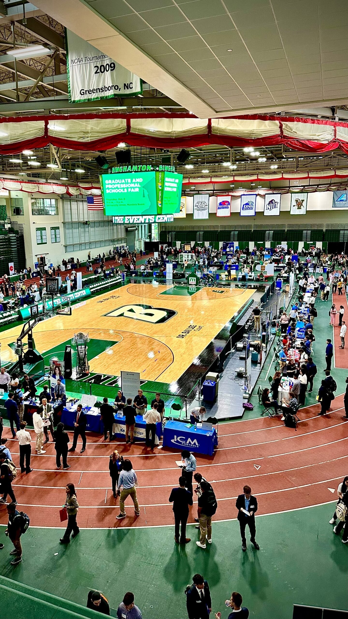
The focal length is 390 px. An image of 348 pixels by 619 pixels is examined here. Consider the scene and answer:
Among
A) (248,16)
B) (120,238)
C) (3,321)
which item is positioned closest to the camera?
(248,16)

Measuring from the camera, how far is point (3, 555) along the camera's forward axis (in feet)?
22.0

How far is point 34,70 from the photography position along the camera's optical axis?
12875mm

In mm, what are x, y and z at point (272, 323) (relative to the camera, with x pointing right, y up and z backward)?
(5324, -762, -21188)

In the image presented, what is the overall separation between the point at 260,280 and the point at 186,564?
103ft

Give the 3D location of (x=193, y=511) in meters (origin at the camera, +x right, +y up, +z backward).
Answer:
(0.39, -4.06, -7.91)

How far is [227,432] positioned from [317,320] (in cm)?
1376

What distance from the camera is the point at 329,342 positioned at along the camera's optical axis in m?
14.8

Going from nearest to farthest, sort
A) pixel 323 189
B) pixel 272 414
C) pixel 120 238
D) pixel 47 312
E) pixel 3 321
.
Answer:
pixel 272 414 → pixel 47 312 → pixel 3 321 → pixel 323 189 → pixel 120 238

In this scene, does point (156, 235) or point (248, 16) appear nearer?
point (248, 16)

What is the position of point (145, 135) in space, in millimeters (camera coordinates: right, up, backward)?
(-758, 4570, -10312)

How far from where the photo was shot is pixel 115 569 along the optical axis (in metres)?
6.33

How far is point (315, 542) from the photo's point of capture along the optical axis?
22.8ft

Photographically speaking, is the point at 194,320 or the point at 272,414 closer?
the point at 272,414

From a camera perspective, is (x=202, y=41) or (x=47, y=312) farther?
(x=47, y=312)

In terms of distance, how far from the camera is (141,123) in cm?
1012

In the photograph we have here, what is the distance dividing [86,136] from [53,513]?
29.4 ft

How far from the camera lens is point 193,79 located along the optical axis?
18.7 feet

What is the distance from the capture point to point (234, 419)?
1191 centimetres

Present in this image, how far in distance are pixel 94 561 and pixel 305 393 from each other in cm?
886

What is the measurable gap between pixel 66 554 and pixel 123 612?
8.24 feet

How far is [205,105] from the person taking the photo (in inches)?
275

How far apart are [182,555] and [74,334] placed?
14856 mm
